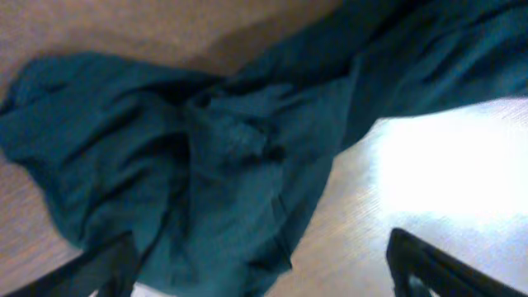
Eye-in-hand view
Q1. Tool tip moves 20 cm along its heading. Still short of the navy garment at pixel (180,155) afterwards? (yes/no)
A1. no

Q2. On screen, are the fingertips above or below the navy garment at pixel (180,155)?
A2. below

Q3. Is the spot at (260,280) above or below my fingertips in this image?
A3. below

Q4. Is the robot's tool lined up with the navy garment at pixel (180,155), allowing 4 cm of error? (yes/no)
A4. no

